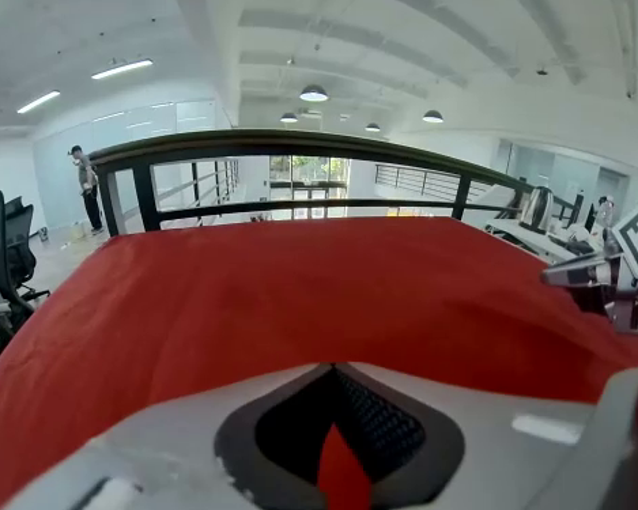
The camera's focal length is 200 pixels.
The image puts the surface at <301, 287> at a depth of 32 cm.
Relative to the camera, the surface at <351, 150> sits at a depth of 68 cm.
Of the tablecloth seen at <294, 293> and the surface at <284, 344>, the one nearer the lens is the surface at <284, 344>.
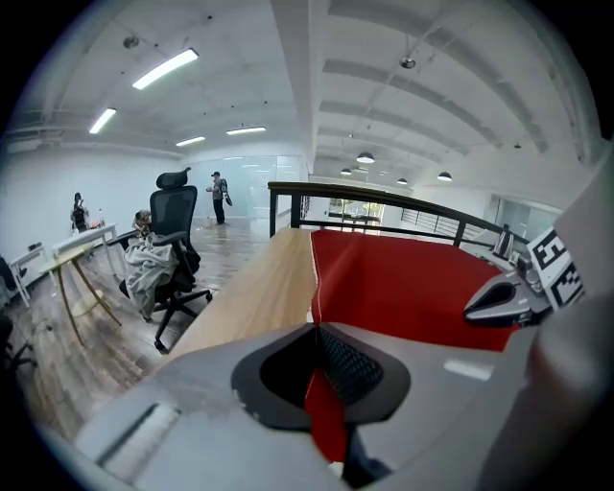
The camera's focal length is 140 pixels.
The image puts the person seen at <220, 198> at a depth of 397 cm.
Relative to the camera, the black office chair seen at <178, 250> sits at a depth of 70 cm.
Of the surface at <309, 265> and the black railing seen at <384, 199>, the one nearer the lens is the surface at <309, 265>.
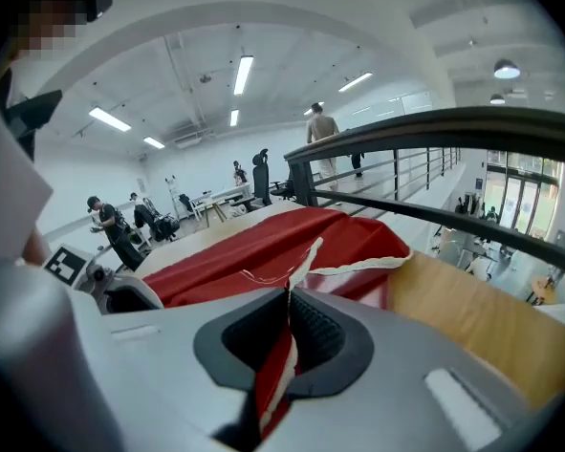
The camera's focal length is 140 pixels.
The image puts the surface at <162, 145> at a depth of 368 cm.
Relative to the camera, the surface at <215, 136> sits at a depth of 495 cm.
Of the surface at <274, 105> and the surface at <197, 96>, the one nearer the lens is the surface at <197, 96>.
